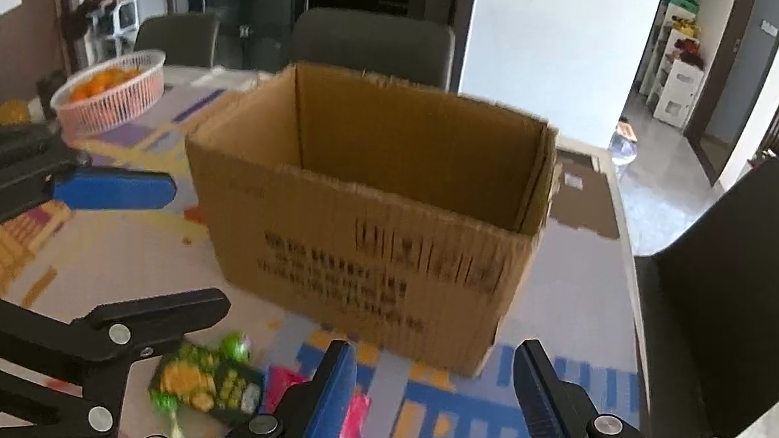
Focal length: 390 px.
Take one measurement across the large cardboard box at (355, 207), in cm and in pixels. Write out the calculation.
Actual size ≈ 20.1 cm
Edges: (317, 320), (399, 81)
Size in the image = √((399 - 317)² + (320 - 81)²) = 253 px
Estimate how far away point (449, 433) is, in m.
0.253
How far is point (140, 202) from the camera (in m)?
0.135
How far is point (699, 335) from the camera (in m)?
0.568
